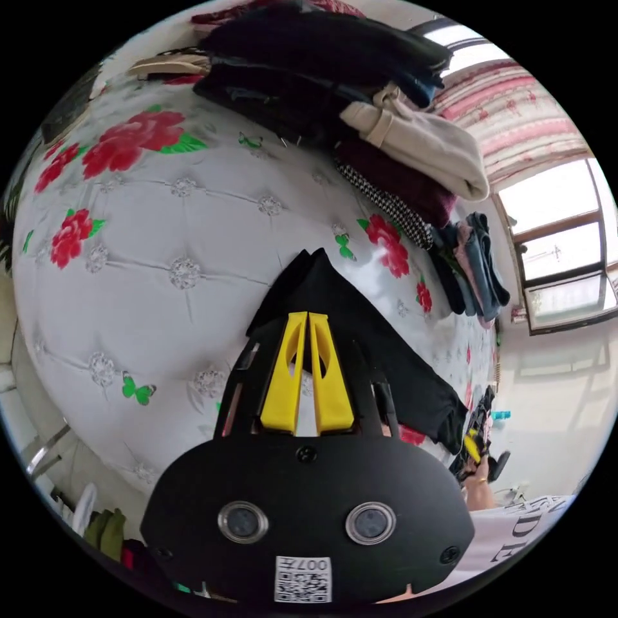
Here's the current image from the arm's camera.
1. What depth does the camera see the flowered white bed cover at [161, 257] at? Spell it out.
Seventeen centimetres.
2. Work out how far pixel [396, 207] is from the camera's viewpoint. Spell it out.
Thirty-eight centimetres.
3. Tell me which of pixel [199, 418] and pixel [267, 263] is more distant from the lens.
Pixel [267, 263].
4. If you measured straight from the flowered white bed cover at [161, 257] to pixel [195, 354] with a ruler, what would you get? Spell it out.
Twelve centimetres.
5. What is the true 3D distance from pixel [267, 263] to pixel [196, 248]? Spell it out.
Nine centimetres.
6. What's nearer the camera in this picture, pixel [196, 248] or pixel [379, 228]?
Pixel [196, 248].
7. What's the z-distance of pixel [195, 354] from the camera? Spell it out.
Eighteen centimetres.
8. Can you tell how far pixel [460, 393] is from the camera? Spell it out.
Fifty-seven centimetres.
